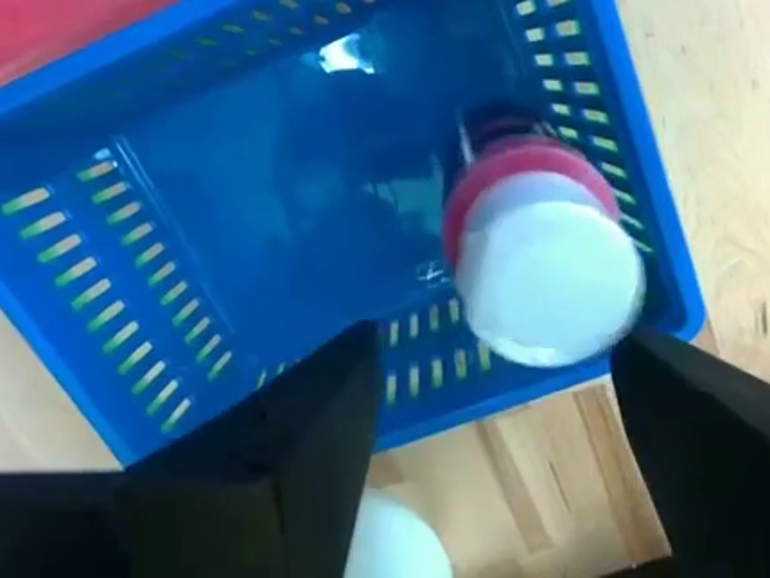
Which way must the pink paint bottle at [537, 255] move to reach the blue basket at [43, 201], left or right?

left

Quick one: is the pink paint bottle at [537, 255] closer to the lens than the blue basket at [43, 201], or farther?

closer

